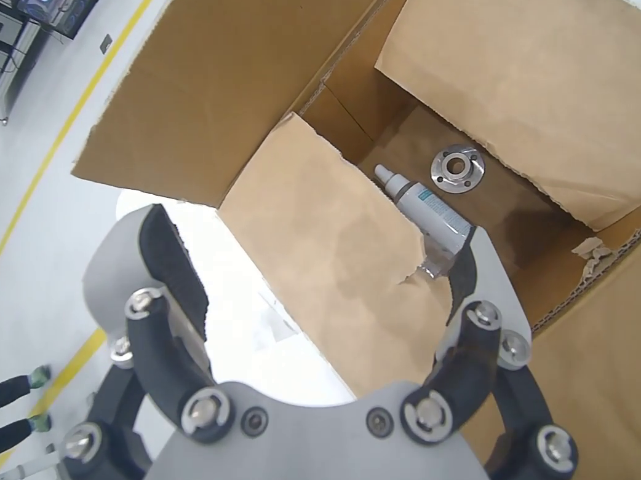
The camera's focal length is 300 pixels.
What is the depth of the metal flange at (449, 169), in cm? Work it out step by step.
Real size ≈ 5.8 cm
Opposite edges: (430, 169), (484, 169)
Size in pixels = 484 - 430 = 54 px
Distance from the camera = focal length · real size / size in pixels = 300 · 5.8 / 54 = 32.2 cm
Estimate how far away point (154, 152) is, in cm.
21.2
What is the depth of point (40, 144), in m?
2.183
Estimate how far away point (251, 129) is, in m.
0.249
